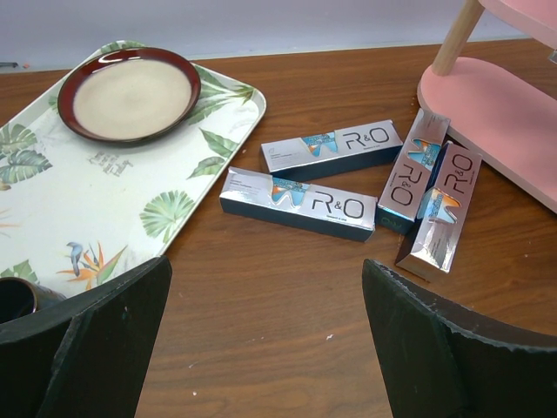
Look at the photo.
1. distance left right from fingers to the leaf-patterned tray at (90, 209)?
left: 235 millimeters
